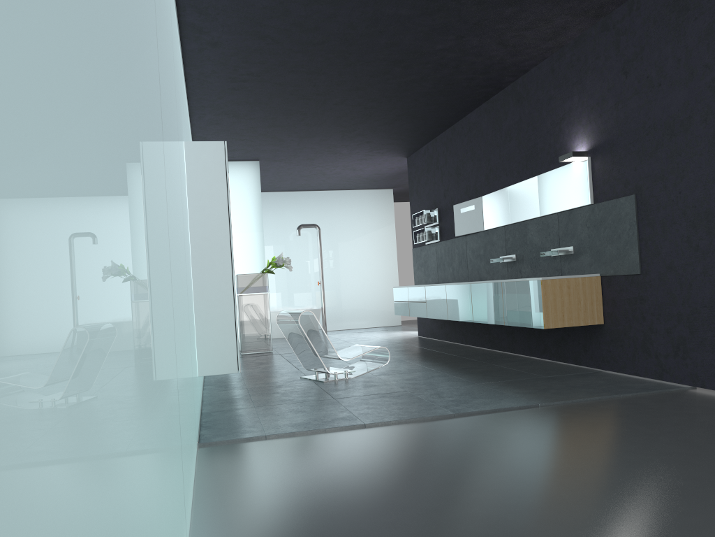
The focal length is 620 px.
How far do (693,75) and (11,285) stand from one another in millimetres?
6148

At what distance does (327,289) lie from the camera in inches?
653

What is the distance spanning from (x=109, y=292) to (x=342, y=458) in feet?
10.7

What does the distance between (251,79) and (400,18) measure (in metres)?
2.31

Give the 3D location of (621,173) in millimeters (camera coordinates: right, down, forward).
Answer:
(2742, -1132, 6440)

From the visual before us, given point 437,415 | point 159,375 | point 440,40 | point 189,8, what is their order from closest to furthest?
point 159,375
point 437,415
point 189,8
point 440,40

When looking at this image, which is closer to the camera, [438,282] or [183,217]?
[183,217]

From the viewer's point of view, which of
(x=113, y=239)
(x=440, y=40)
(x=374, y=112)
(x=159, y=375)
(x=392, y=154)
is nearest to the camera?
(x=113, y=239)

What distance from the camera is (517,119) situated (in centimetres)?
847

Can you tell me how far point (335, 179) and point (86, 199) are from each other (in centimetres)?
1445

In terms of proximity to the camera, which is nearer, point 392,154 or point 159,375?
point 159,375

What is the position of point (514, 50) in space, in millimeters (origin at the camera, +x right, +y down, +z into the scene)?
(1869, -2742, 7348)

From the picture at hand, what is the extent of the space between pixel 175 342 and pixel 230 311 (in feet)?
10.4

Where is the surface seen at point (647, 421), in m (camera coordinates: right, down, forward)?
(2.13, 1.02, 4.54)

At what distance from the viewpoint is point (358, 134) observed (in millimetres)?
10884

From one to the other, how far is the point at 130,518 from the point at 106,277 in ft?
1.46

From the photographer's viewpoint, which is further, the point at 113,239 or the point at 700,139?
the point at 700,139

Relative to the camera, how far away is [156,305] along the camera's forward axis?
6.24ft

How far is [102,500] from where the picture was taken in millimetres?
867

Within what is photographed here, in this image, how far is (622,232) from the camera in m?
6.44

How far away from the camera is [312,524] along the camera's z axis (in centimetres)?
295

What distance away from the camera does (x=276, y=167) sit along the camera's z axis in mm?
13267

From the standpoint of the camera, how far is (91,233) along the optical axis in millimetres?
904
